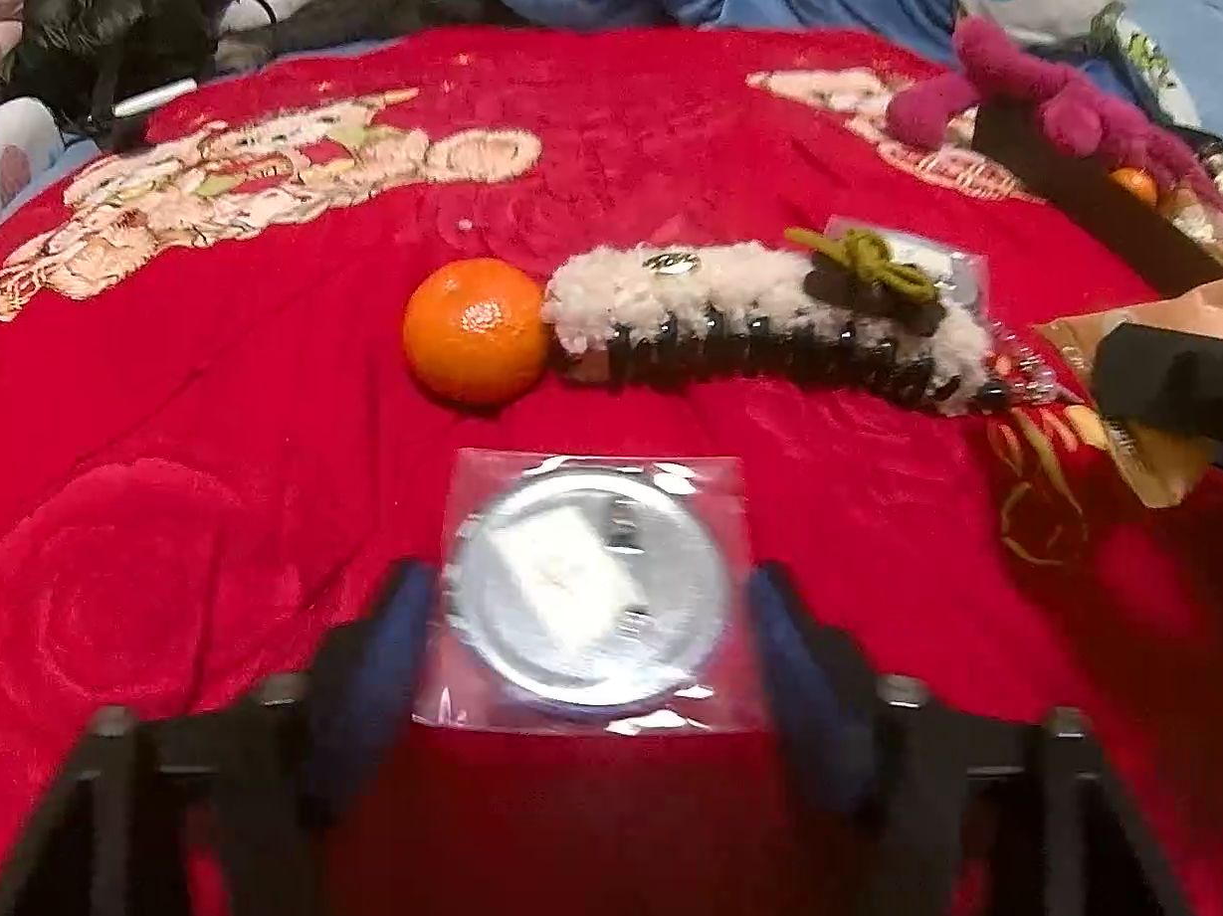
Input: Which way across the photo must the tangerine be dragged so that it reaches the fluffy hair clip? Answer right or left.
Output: Right
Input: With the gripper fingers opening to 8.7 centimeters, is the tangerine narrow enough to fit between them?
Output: Yes
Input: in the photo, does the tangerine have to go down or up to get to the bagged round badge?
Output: Down
